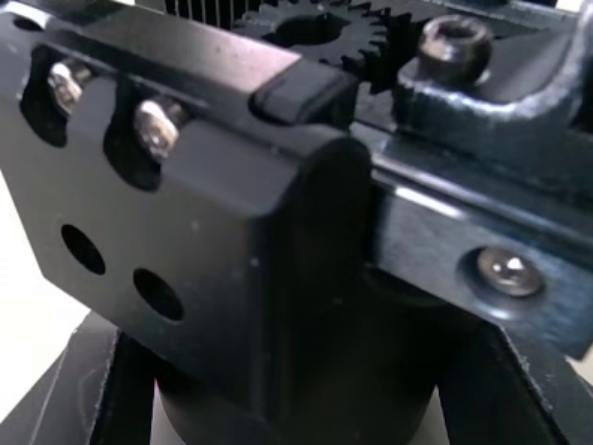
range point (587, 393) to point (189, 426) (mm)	51
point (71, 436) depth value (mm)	57
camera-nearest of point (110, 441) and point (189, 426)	point (110, 441)
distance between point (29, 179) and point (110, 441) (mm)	28
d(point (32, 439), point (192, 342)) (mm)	21
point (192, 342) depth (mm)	54
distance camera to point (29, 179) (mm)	56
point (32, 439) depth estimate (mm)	57
